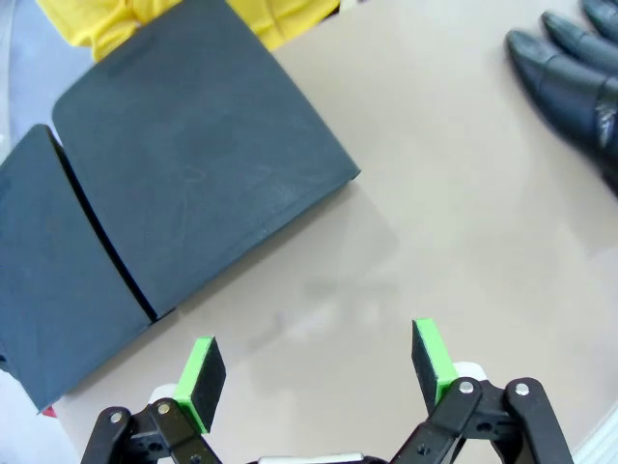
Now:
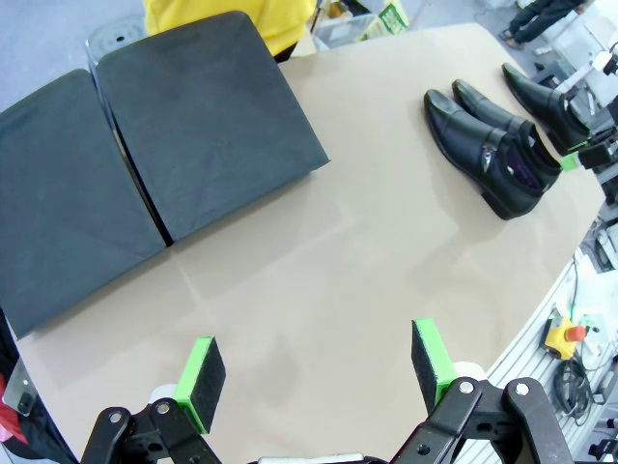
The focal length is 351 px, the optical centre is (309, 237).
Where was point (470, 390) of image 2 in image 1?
on the gripper
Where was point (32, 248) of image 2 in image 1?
[32, 328]
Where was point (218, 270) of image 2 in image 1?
[235, 332]
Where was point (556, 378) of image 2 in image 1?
out of view
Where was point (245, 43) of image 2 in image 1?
[216, 27]
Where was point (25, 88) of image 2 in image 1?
hidden
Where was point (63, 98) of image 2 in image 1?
[27, 161]
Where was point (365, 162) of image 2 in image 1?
[431, 153]
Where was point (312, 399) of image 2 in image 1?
out of view
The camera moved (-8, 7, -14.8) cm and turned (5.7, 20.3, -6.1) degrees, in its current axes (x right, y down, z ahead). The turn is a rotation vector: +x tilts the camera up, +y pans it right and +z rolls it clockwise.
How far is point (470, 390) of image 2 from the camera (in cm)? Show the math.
Same point in image 1: it moves with the camera, so can't triangulate
Depth by eye: about 8.8 cm
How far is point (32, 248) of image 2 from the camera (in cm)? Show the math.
Same point in image 1: (32, 328)
Lens distortion: too large to triangulate
Depth by eye: about 29.9 cm
